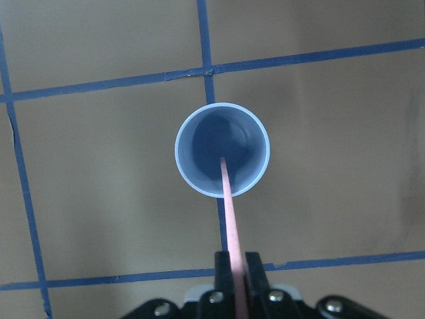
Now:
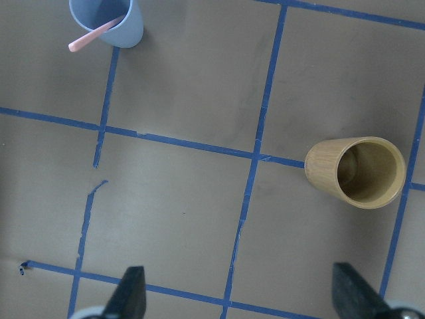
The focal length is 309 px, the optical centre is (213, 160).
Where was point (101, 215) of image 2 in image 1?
out of view
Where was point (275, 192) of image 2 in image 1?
out of view
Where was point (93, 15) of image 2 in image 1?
[192, 153]
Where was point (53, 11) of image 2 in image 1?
[123, 146]
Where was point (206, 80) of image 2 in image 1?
[348, 175]
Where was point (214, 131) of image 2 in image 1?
[375, 237]
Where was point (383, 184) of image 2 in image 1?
out of view
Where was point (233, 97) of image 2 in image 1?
[390, 187]
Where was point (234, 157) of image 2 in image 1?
[410, 261]
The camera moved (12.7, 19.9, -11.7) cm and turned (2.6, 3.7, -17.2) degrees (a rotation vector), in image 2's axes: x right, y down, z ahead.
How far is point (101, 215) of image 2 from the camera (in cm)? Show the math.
Match in image 1: out of view, so can't triangulate
Estimated depth ≈ 49.8 cm
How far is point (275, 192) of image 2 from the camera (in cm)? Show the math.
Match in image 1: out of view, so can't triangulate
Estimated depth ≈ 48.1 cm
